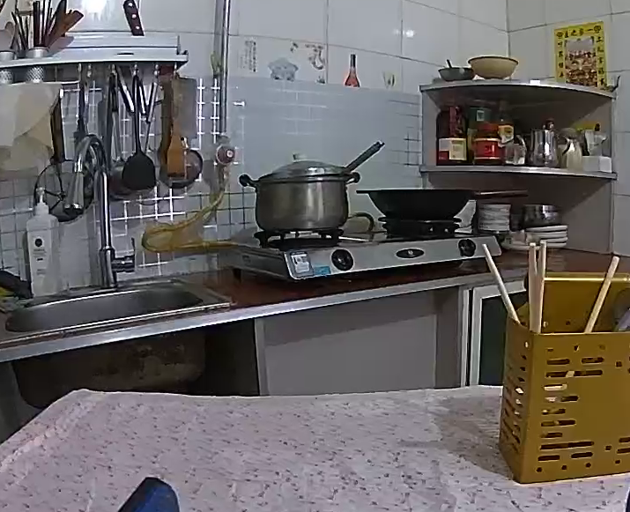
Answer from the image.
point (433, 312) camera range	1.43 m
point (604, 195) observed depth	1.88 m
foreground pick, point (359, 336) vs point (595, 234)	point (359, 336)
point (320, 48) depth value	1.77 m
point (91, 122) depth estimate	1.38 m
